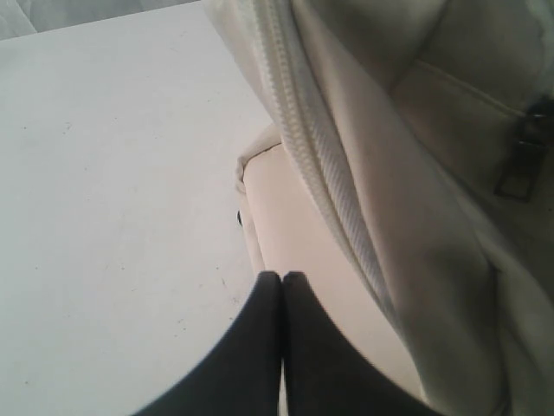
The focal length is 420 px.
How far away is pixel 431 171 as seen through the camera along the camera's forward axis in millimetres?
115

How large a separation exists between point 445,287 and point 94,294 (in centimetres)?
24.1

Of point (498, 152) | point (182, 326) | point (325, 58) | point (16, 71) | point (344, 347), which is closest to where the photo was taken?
point (344, 347)

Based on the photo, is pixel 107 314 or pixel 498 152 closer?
pixel 498 152

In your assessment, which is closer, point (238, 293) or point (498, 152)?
point (498, 152)

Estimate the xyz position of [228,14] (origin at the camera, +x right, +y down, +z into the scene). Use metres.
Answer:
(-0.013, -0.047, 0.116)

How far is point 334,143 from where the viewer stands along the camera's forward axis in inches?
4.04

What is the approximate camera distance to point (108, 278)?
0.295 meters

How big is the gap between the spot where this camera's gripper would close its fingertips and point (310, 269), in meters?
0.138

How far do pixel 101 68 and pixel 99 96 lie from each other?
0.257 ft

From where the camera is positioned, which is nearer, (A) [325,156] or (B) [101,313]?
(A) [325,156]

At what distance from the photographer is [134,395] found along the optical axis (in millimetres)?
230

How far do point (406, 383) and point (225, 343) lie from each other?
0.151 metres

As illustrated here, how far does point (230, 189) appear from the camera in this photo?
1.123 feet

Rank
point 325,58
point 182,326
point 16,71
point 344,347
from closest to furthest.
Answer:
point 344,347, point 325,58, point 182,326, point 16,71

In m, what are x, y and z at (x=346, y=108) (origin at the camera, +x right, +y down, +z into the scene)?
(0.017, -0.019, 0.101)

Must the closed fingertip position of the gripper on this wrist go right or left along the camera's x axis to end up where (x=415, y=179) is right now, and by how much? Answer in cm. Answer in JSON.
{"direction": "right", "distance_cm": 3.5}

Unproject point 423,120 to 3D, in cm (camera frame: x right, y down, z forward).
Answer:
(4.6, -2.1, 13.3)

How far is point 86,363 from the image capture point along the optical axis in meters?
0.250

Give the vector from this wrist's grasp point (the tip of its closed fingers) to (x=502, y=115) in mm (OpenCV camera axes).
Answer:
(68, -54, 12)

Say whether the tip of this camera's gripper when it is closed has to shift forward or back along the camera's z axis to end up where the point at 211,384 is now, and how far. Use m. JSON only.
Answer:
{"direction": "back", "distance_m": 0.052}

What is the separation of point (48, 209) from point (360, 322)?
0.281m

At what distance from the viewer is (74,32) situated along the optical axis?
2.243ft

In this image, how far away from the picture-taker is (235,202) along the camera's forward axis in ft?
1.083

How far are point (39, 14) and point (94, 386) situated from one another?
717 millimetres

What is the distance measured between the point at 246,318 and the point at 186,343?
175 millimetres

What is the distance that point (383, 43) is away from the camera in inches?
4.48
